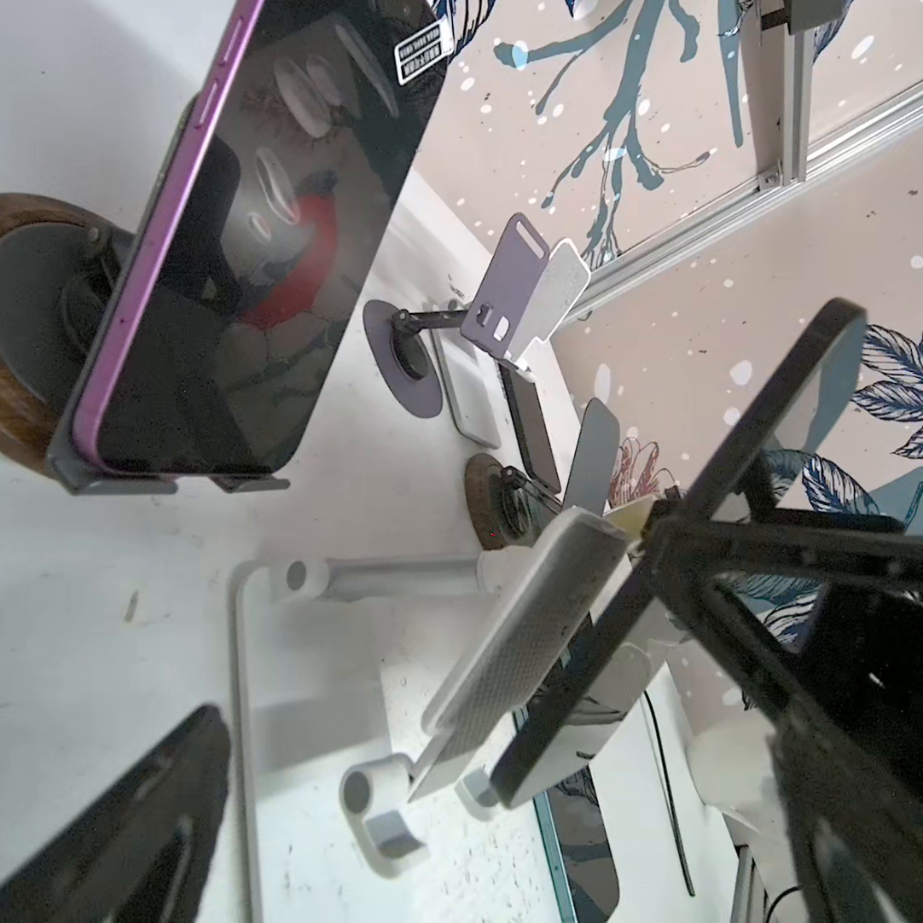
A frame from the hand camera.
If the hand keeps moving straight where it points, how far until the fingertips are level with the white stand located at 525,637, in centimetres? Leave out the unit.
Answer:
5.3
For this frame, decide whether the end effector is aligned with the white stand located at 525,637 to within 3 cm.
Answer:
no
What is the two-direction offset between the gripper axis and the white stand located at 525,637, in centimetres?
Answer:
0.8 right; 4.0 down
